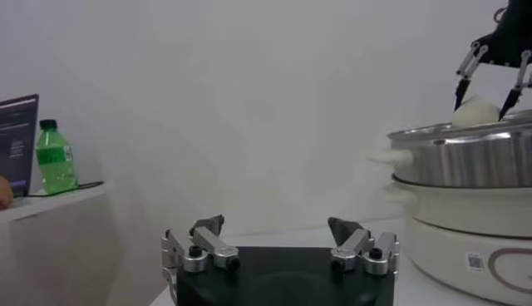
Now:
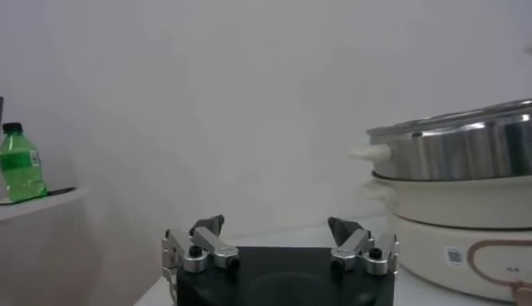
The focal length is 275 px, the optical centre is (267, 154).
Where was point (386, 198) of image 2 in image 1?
[406, 202]
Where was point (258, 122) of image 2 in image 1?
[278, 123]
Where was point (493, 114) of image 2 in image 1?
[518, 125]
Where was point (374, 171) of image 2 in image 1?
[394, 175]
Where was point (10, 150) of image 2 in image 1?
[46, 146]
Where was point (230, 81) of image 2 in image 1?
[252, 82]
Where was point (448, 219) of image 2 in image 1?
[469, 225]
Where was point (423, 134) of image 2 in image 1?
[446, 141]
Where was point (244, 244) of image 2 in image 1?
[262, 241]
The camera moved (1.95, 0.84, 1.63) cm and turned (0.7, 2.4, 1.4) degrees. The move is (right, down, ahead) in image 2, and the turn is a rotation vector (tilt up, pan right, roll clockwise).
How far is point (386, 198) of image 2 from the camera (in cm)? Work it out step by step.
Match in image 1: (406, 202)
Lens distortion: small
With the camera's turn undone = (406, 202) rotated by (-0.7, -2.4, -1.4) degrees = (393, 201)
Shift in x = 393 - 386 = 7 px, too small to triangulate
Estimated depth ≈ 40.1 cm
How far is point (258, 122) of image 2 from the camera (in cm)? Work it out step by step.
Match in image 1: (278, 123)
Lens distortion: small
With the camera's turn undone = (278, 123) rotated by (-0.7, -2.4, -1.4) degrees = (266, 126)
Shift in x = 266 - 258 = 8 px, too small to triangulate
Estimated depth ≈ 68.6 cm
